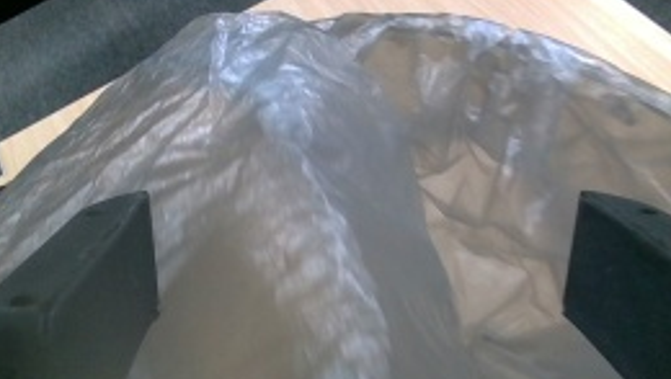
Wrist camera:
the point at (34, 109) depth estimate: 141 cm
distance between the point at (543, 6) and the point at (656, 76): 11 cm
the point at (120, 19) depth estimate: 152 cm
